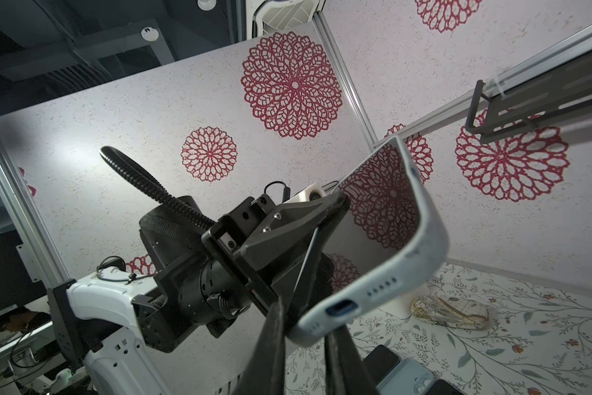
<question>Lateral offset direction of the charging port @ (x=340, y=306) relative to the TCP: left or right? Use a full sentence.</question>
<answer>To bring the tool in line with the charging port @ (x=340, y=306), nudge it right.</answer>
